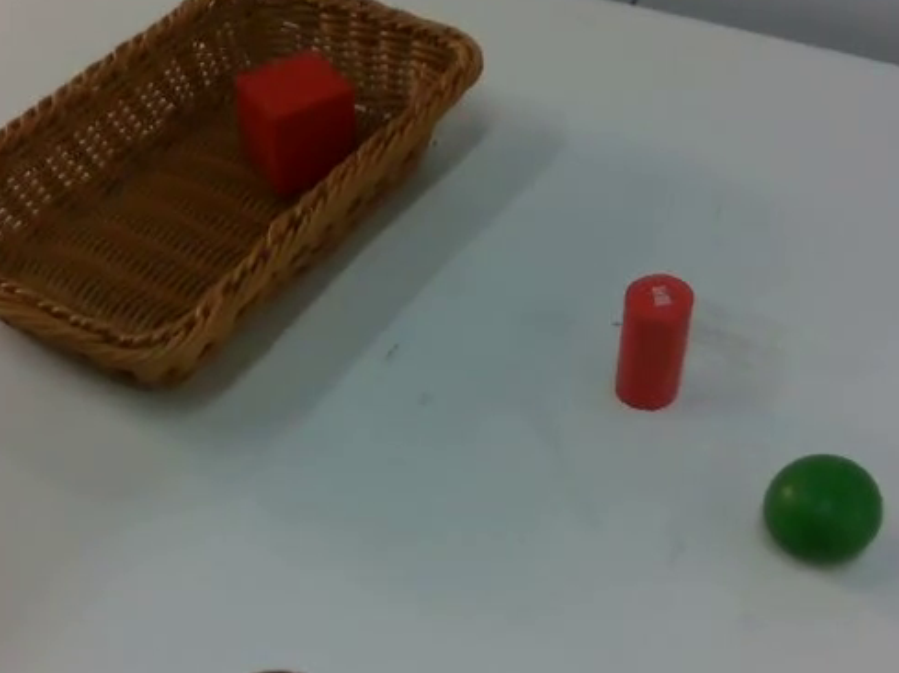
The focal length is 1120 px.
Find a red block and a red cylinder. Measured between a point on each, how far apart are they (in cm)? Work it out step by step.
Red block: at (295, 102), depth ≈ 60.6 cm
Red cylinder: at (659, 302), depth ≈ 48.5 cm
Offset across the image ≈ 20.5 cm
Depth offset = 60.6 − 48.5 = 12.1 cm
Distance = √(offset across the image² + depth offset²) = √(20.5² + 12.1²) = 23.8 cm
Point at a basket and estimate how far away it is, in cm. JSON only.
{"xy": [111, 221], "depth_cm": 64.2}
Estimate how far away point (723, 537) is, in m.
0.47
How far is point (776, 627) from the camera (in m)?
0.45
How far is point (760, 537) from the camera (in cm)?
47.4
